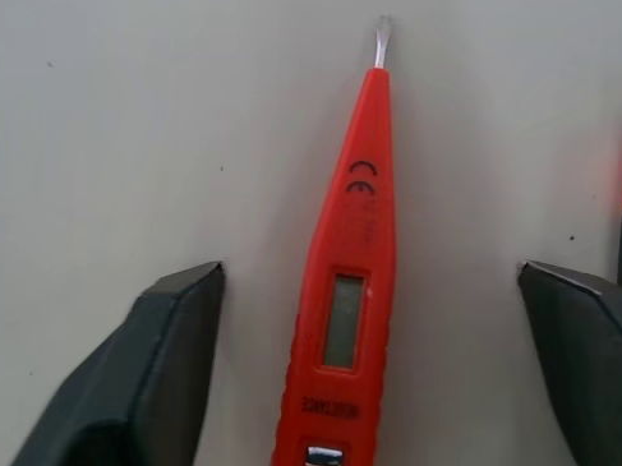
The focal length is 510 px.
[request] Okay, the surface at [561, 290] versus the surface at [252, 236]: which one's closer to the camera? Answer in JSON.
[reply] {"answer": "surface at [561, 290]"}
[request] Check whether the distance from the camera to the surface at [227, 218] is below 7.2 centimetres. Answer in JSON.
[reply] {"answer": false}
[request] The red tester screwdriver at pixel [351, 317] is how far from the camera in cm? Answer in JSON.
[reply] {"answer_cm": 9.0}
[request] How far is the red tester screwdriver at pixel [351, 317] from the surface at [388, 82] in cm? Answer in JSON.
[reply] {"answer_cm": 5.3}
[request] Quick check: how far is the surface at [369, 142] from the surface at [489, 267] in cm? Answer in JSON.
[reply] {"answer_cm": 3.5}
[request] Can you tell how far the surface at [489, 267] is from the camera in cm? Answer in JSON.
[reply] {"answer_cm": 10.0}
